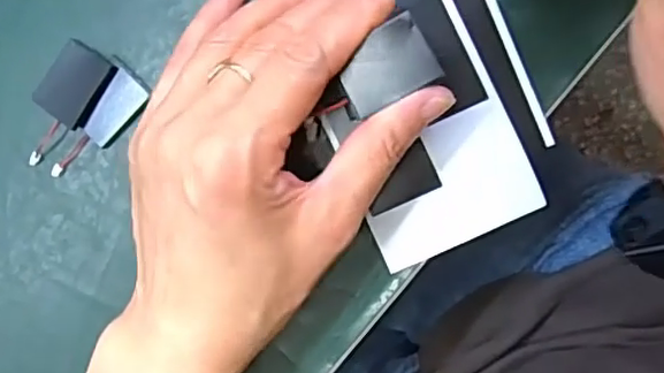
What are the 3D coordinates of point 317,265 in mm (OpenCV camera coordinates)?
(-6, 26, 237)

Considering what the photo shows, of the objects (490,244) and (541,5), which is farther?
(490,244)

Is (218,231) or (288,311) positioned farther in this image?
(288,311)

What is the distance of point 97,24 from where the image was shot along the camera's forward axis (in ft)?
0.915

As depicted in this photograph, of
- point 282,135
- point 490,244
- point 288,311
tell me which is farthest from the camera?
point 490,244

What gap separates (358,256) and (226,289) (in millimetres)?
72

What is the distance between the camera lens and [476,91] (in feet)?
0.905

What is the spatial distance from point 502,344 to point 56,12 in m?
0.286

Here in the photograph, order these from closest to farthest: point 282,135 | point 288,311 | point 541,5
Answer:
point 282,135 < point 288,311 < point 541,5

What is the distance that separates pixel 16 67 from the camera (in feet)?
0.924

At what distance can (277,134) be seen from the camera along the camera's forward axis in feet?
0.703

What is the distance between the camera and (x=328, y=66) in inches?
8.75

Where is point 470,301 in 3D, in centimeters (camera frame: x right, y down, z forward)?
(8.0, 6.7, 42.2)

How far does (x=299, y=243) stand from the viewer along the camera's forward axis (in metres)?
0.231

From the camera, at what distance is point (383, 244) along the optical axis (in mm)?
280

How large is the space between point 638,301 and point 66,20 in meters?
0.359

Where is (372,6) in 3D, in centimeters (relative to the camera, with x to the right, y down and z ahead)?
(1.3, -6.1, 23.3)

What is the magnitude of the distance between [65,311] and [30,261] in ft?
0.084

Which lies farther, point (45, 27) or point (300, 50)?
point (45, 27)

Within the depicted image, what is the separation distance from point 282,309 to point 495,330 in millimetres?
195

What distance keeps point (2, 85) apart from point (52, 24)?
0.112ft

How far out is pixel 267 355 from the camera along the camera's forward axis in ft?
0.940

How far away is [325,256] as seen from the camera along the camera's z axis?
0.776 feet
